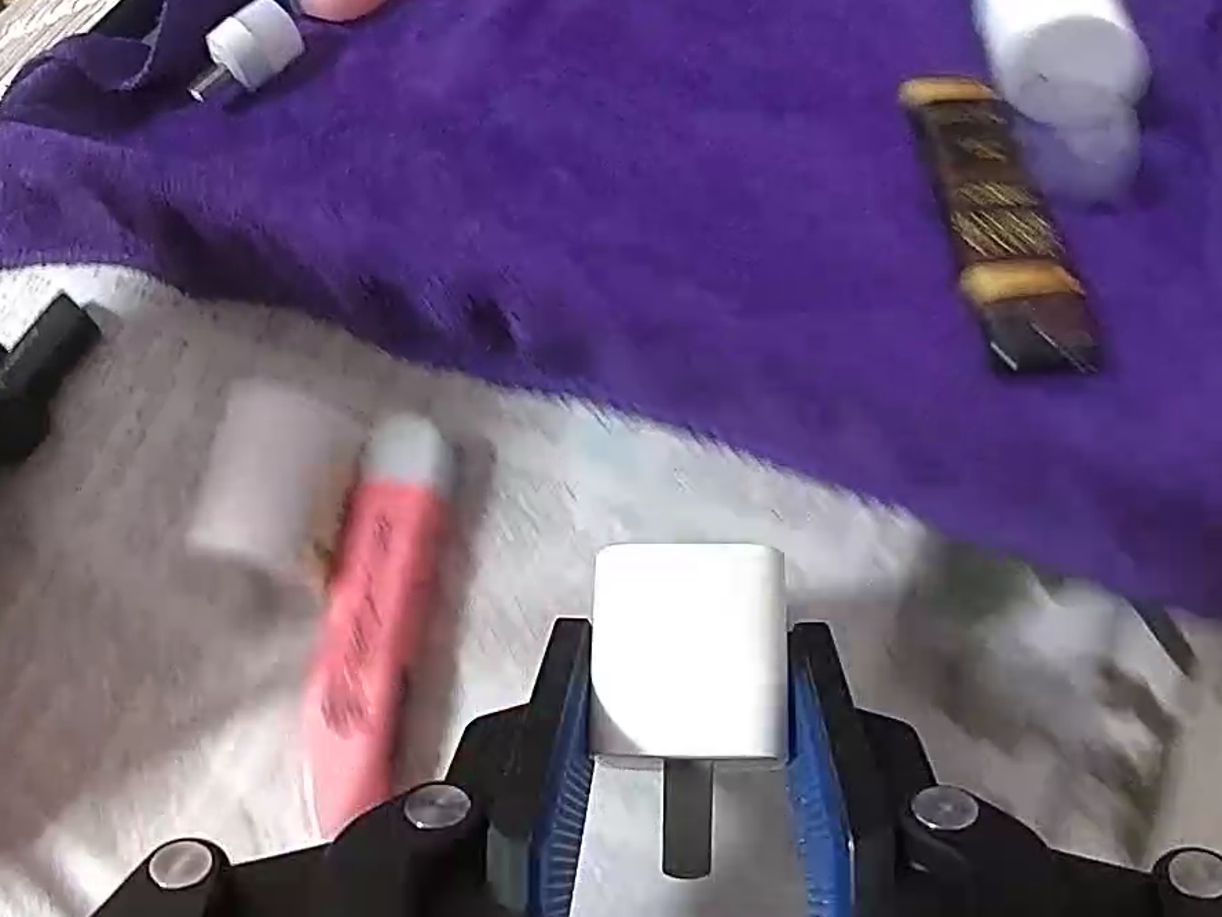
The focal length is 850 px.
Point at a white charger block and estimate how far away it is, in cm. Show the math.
Pixel: (685, 623)
Endpoints: (688, 544), (688, 759)
Size in the image = 759 - 544 = 215 px
True size ≈ 2.8 cm
Distance = focal length · true size / size in the image = 850 · 2.8 / 215 = 11.1 cm
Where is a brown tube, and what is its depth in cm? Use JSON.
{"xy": [1014, 274], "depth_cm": 15.5}
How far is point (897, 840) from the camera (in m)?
0.074
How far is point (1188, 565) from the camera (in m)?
0.117
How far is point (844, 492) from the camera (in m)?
0.153
